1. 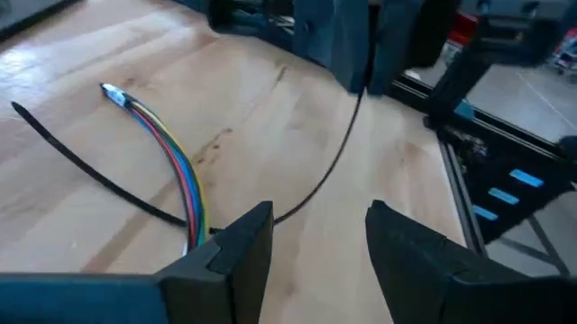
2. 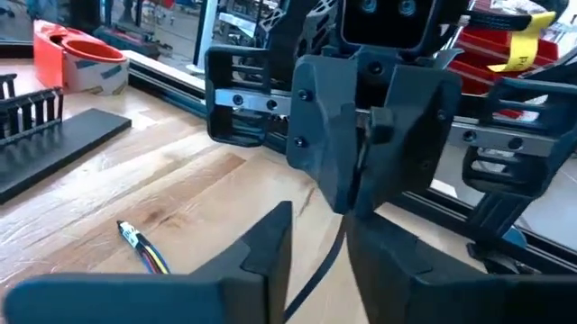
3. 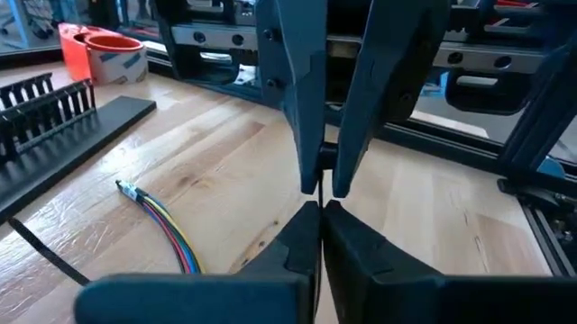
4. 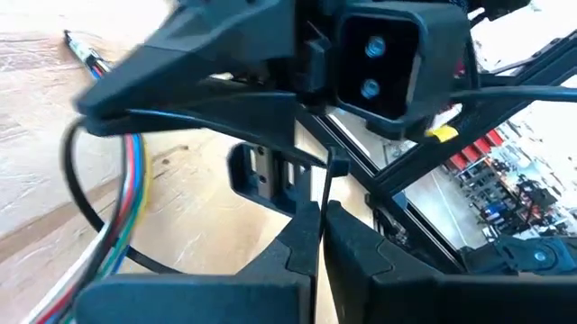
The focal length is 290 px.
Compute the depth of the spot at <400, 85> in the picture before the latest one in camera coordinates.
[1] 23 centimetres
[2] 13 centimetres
2
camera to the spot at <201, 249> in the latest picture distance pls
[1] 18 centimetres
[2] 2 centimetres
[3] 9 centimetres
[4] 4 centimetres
1
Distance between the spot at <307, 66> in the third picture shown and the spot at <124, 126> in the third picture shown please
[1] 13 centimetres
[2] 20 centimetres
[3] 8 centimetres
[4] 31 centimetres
4
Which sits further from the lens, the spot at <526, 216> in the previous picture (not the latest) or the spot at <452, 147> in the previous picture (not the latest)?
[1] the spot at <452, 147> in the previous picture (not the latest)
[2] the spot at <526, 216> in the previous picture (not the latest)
1
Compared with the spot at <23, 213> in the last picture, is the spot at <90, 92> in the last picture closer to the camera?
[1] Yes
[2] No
1
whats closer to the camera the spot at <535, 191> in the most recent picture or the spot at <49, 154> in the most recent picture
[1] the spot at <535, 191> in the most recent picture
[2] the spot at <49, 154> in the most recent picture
2
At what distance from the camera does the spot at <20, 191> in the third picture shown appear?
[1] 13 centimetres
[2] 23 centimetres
2
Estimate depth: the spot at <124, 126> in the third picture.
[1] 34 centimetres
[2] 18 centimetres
1
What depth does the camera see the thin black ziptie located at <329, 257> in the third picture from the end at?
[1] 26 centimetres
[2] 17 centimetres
1
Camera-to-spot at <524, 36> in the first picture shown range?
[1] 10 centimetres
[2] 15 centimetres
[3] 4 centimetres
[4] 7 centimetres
2
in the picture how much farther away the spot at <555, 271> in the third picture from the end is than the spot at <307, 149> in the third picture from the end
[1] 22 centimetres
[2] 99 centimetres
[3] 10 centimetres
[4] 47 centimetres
1
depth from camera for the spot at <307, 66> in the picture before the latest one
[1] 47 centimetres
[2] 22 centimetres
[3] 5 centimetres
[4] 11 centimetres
4
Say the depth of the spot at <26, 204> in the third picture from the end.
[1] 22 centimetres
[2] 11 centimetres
1
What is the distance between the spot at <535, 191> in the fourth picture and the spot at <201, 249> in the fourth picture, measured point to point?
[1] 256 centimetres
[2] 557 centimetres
2
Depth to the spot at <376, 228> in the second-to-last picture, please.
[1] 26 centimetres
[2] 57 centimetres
1
